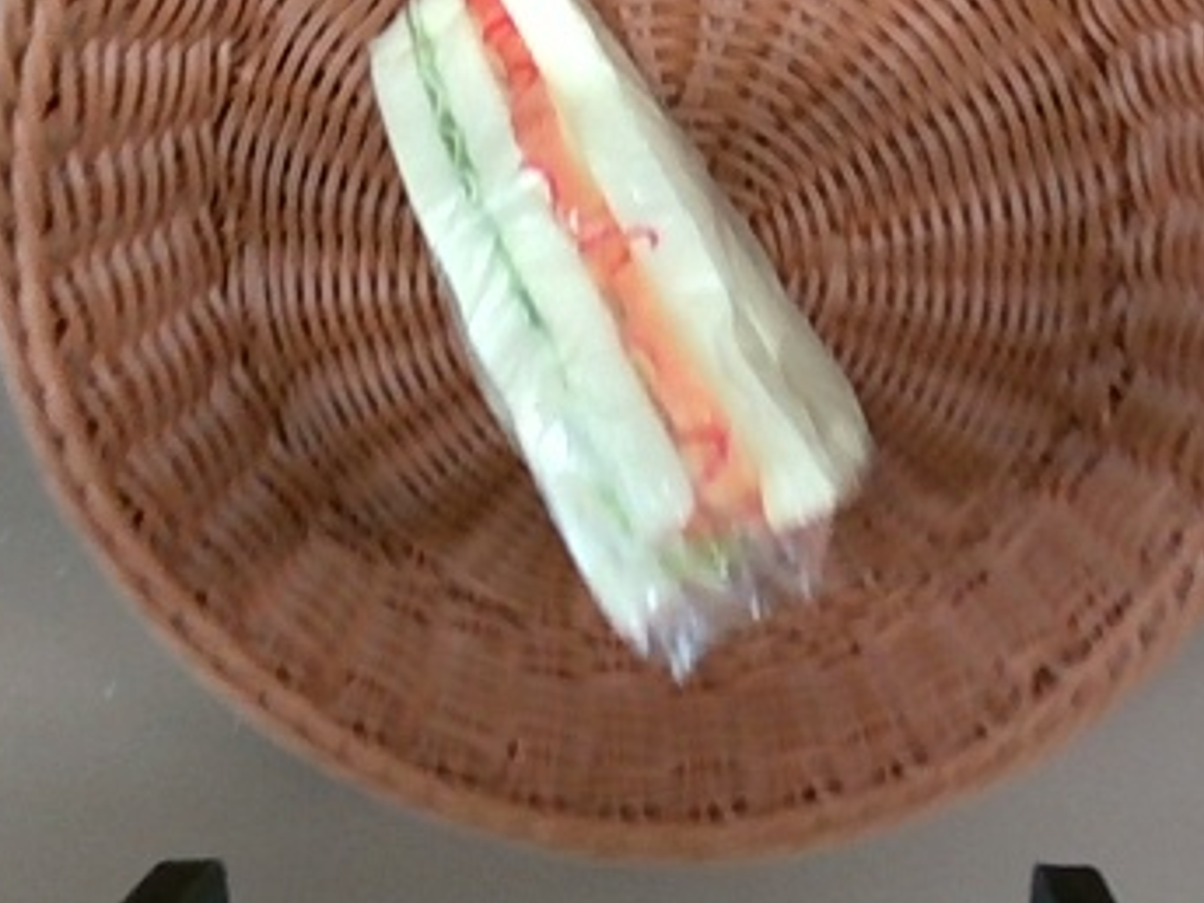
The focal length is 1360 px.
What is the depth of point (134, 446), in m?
0.314
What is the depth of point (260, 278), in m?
0.332
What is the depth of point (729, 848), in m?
0.340
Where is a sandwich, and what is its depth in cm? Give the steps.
Pixel: (680, 414)
Edge pixels: (478, 365), (724, 204)
Size in the image = √((724 − 478)² + (365 − 204)²) = 294 px
Actual size ≈ 5.5 cm
Depth = focal length × actual size ÷ size in the image = 1360 × 5.5 ÷ 294 = 25.4 cm
